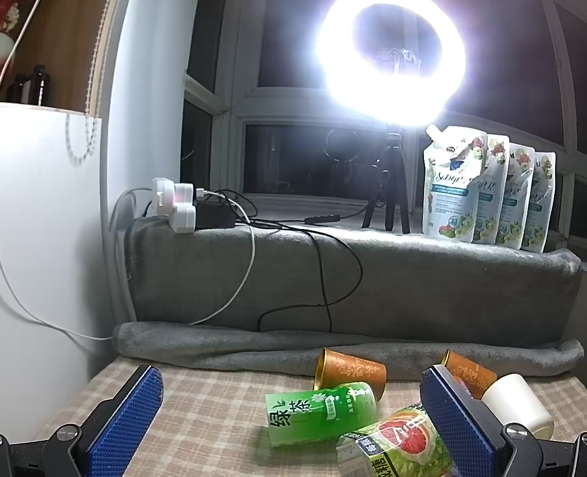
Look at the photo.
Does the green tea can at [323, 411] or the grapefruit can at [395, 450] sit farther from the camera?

green tea can

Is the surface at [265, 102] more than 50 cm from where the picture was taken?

Yes.

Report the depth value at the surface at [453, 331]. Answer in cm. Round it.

42

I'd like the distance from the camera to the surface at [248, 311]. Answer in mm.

444

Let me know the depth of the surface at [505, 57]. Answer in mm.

974

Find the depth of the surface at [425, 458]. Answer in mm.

184

